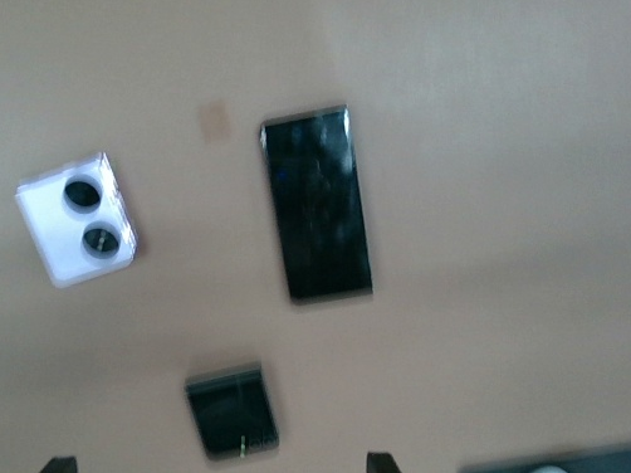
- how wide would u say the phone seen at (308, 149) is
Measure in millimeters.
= 71
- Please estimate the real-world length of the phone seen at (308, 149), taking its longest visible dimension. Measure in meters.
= 0.157
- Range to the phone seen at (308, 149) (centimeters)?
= 39.4
